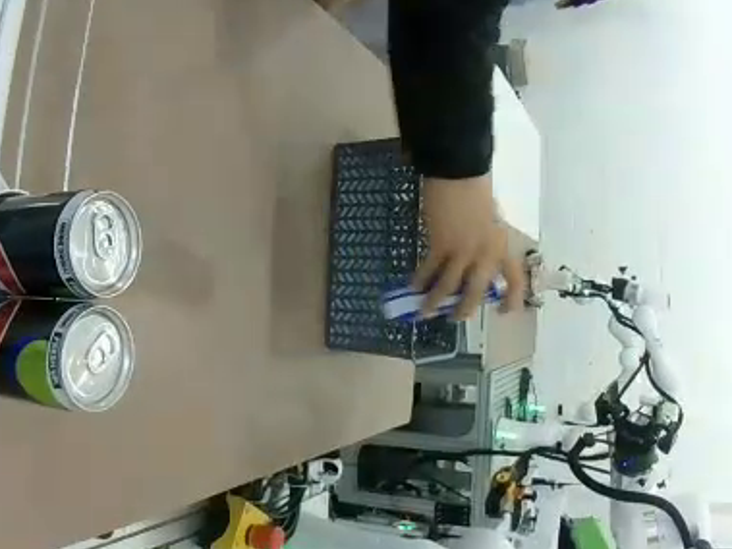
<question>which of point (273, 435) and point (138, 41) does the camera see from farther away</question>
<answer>point (273, 435)</answer>
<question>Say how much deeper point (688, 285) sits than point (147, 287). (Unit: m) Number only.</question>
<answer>3.914</answer>
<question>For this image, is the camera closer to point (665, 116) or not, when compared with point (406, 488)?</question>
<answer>Nope</answer>
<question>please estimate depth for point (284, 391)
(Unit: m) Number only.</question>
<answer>0.823</answer>
